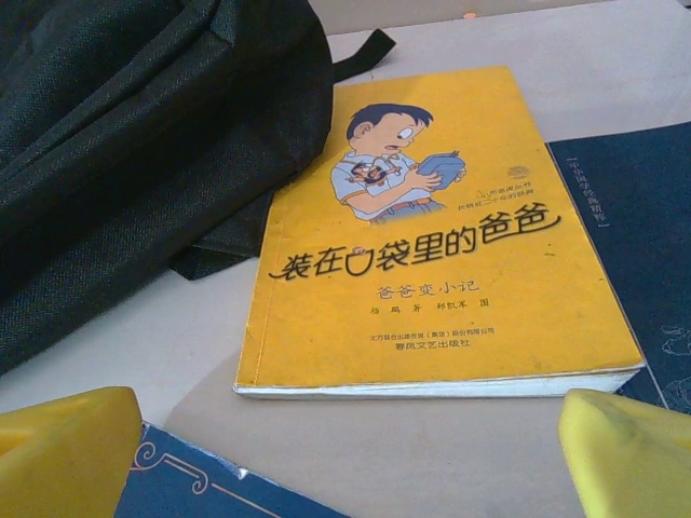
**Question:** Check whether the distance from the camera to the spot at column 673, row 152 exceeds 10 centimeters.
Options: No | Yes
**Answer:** Yes

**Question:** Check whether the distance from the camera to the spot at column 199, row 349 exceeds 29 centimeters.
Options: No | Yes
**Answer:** No

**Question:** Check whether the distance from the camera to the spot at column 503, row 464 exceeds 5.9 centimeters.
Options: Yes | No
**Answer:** Yes

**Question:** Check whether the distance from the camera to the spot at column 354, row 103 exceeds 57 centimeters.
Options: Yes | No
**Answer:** No

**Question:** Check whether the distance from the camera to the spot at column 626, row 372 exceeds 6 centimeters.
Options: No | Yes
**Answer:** Yes

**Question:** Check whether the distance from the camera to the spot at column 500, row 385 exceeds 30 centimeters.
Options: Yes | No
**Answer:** No

